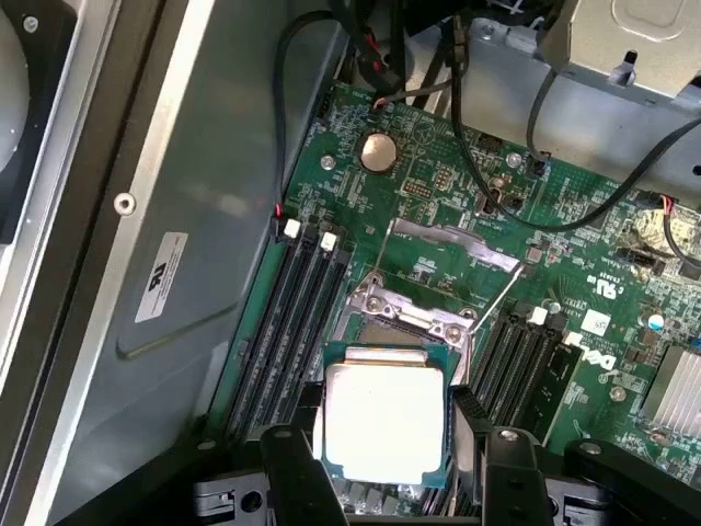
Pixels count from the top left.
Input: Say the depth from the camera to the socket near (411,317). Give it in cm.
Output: 23.2cm
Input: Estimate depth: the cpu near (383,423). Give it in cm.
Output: 13.8cm
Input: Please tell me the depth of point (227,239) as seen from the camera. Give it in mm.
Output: 185mm
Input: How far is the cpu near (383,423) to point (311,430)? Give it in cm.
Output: 3.1cm
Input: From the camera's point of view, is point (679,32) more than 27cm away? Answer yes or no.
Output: no
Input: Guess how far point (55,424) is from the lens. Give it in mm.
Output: 97mm
